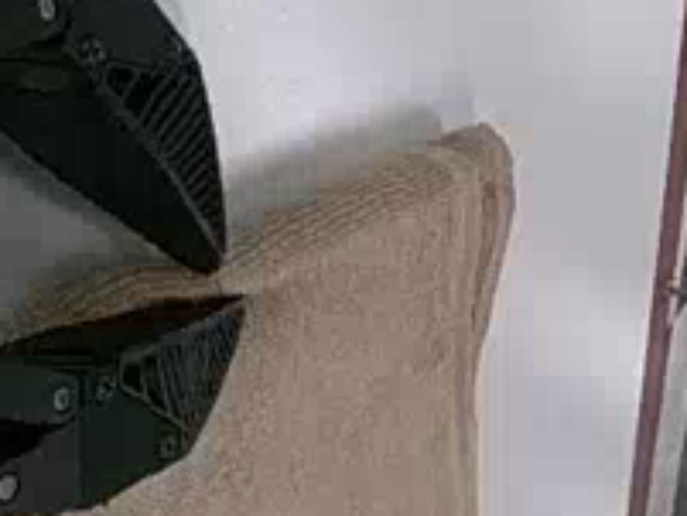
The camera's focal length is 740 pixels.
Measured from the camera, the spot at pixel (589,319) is 17.4 in away.
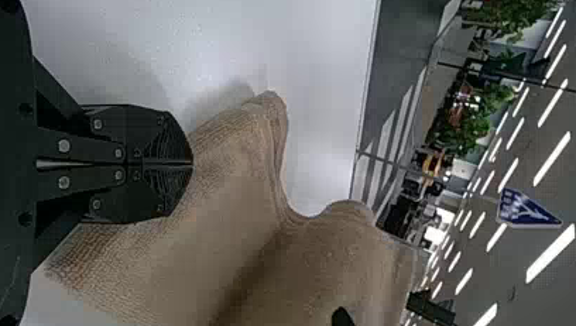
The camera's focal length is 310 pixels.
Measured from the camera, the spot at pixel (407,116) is 233.4 in away.
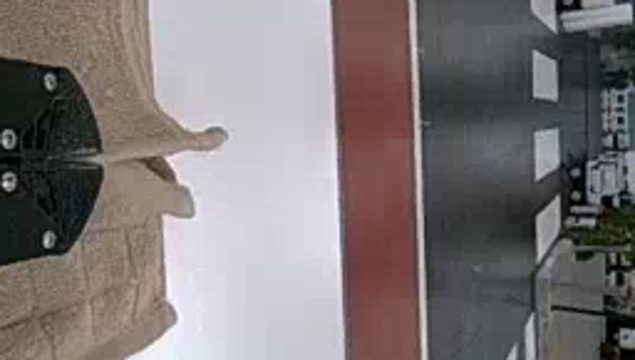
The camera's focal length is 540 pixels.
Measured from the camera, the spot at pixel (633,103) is 557.6 in away.
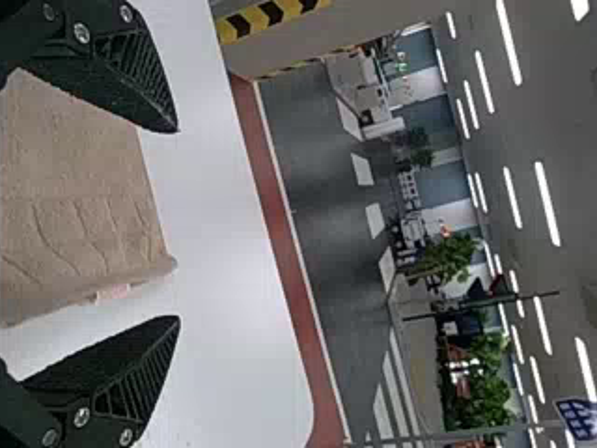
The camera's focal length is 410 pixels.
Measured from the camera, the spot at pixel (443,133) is 424.1 in away.
